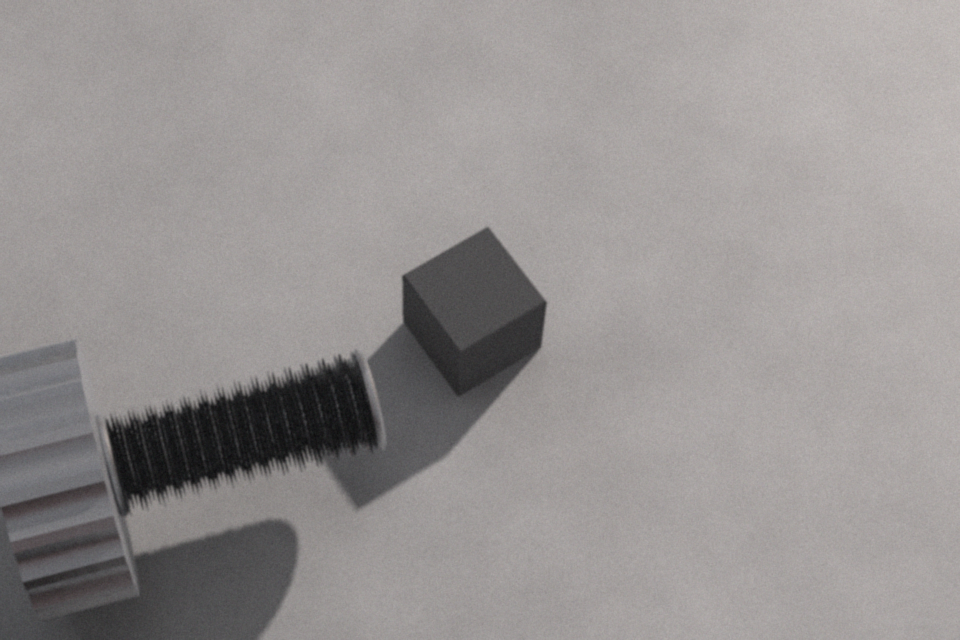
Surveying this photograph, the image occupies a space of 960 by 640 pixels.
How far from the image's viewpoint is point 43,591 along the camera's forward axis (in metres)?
0.330

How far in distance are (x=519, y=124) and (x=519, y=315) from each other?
0.198 feet

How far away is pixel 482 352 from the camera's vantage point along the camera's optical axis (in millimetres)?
369

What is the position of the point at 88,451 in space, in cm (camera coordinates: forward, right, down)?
(32.4, -6.6, 2.2)

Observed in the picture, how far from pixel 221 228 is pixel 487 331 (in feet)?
0.220

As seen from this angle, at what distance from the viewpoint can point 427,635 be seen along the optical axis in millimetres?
358

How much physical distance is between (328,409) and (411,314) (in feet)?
0.134

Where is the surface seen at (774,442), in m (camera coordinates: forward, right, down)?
(0.378, 0.058, 0.024)

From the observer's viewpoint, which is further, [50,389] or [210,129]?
[210,129]

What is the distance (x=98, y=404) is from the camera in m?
0.378

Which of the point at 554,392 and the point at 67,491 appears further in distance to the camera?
the point at 554,392

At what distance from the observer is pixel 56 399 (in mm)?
326

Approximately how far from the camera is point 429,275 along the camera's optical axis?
1.215 ft

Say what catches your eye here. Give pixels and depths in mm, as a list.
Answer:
- block (473, 311): 367 mm

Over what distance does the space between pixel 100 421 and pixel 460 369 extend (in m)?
0.070

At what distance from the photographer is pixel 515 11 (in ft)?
1.393

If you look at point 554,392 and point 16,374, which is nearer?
point 16,374

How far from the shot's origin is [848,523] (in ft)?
1.216
